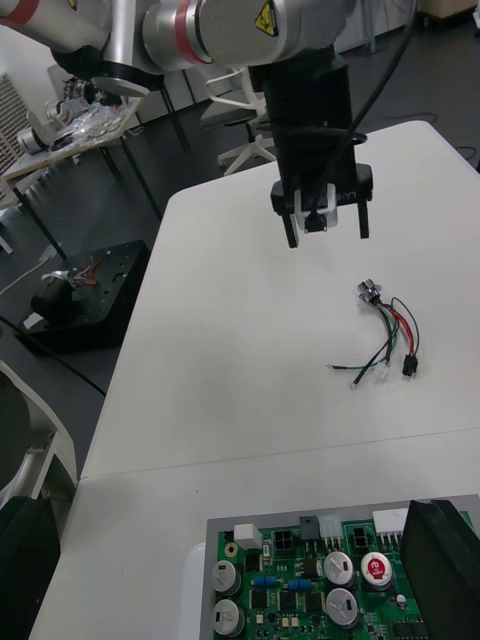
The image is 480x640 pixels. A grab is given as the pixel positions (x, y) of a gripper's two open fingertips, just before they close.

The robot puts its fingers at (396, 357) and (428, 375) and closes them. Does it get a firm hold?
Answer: Yes

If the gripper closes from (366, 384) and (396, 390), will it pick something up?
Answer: No

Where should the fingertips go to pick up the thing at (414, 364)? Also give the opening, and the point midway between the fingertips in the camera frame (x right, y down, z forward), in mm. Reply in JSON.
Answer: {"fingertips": [[395, 366], [426, 371]], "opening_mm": 37, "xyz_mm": [225, 61, 501]}

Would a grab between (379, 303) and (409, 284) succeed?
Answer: No

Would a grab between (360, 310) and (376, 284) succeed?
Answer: Yes

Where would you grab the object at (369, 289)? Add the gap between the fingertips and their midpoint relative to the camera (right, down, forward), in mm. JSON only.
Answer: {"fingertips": [[360, 307], [385, 295]], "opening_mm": 43, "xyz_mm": [213, -31, 601]}

